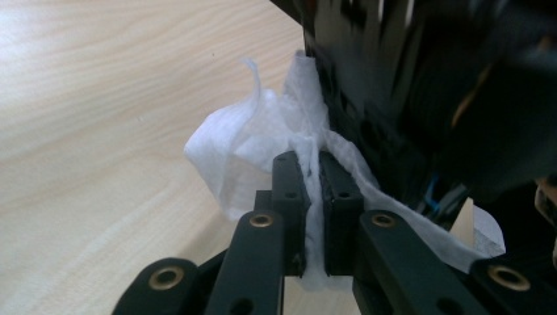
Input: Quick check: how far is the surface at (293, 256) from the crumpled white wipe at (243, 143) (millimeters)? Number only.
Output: 57
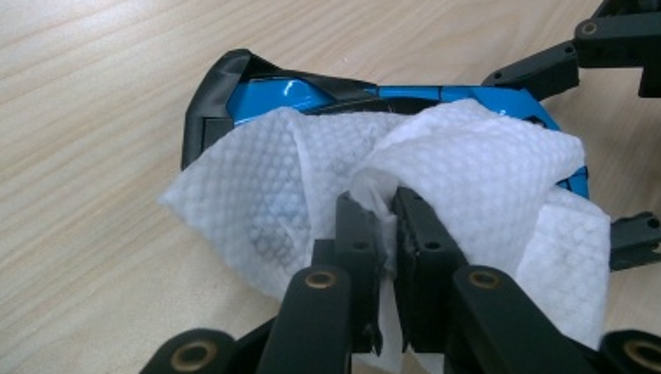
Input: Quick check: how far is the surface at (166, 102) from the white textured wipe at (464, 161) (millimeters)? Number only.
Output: 120
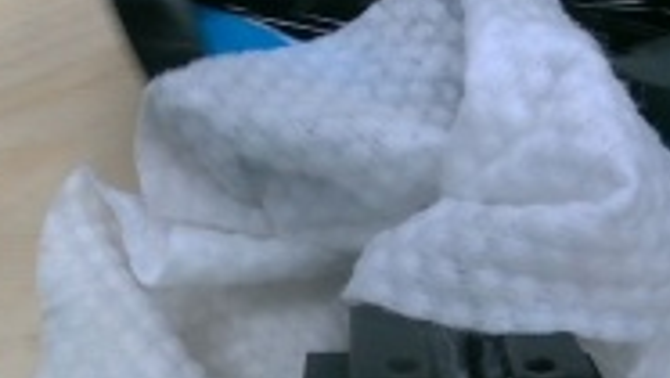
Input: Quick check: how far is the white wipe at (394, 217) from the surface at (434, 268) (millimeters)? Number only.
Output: 8
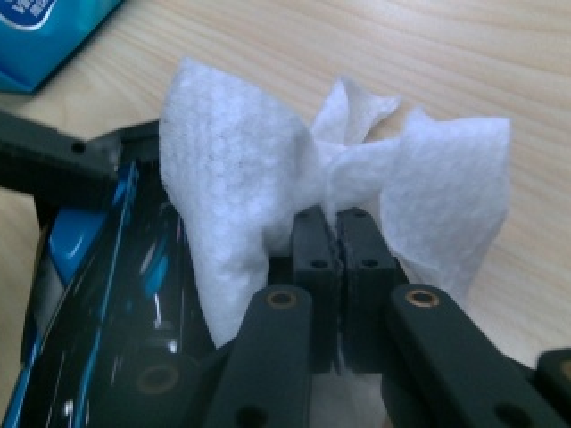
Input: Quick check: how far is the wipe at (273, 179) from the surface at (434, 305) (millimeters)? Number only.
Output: 36
